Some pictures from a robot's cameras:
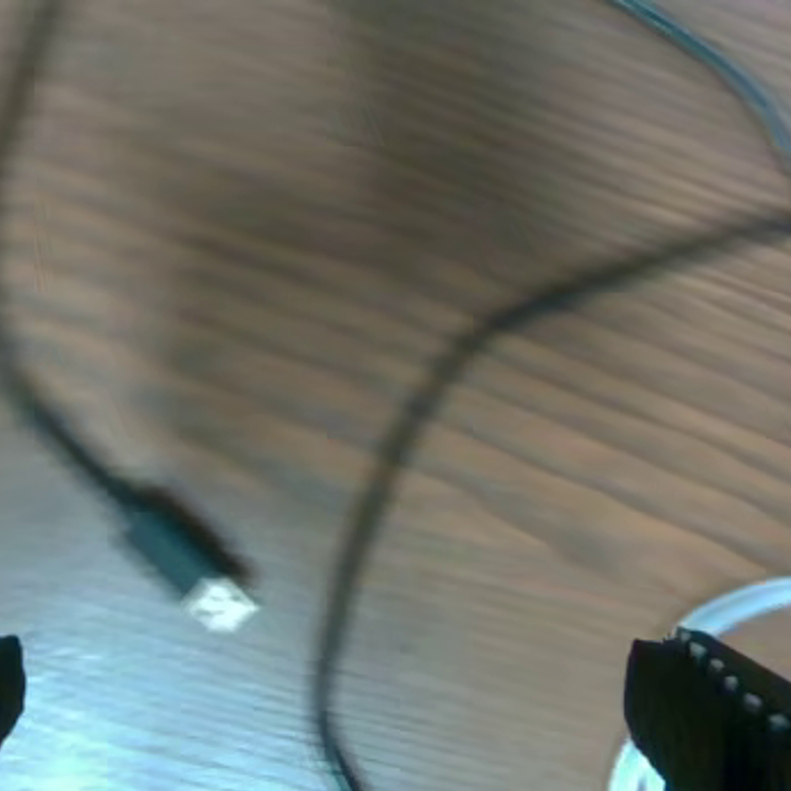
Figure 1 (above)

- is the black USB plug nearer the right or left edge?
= left
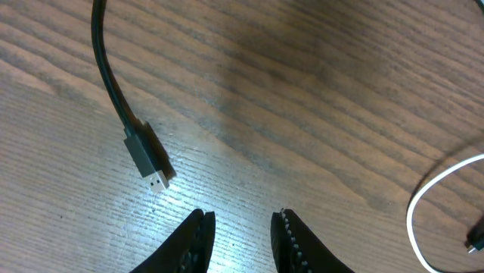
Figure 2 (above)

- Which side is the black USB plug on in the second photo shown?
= left
